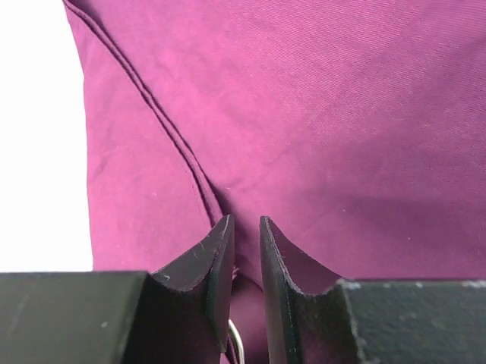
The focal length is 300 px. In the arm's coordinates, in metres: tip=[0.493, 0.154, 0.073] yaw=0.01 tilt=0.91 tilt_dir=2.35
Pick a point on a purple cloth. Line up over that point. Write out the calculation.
Purple cloth: pixel (328, 117)
Spot straight below the gripper: (303, 198)
Gap right in the image: about 0.014 m
Gap up in the image: about 0.050 m
Image right, in the arm's axes = (cos(yaw), sin(yaw)) = (cos(0.01), sin(0.01)) = (1.000, 0.010)
Image up, in the arm's axes = (-sin(yaw), cos(yaw)) = (-0.010, 1.000)
Move = gap right * image right + gap up * image up = 0.014 * (1.000, 0.010) + 0.050 * (-0.010, 1.000) = (0.013, 0.050) m
Goal = tip + move = (0.493, 0.154) + (0.013, 0.050) = (0.506, 0.204) m
Distance to move = sqrt(0.013^2 + 0.050^2) = 0.052 m
Lined up before the move (within 0.02 m)? 0.052 >= 0.02, so no
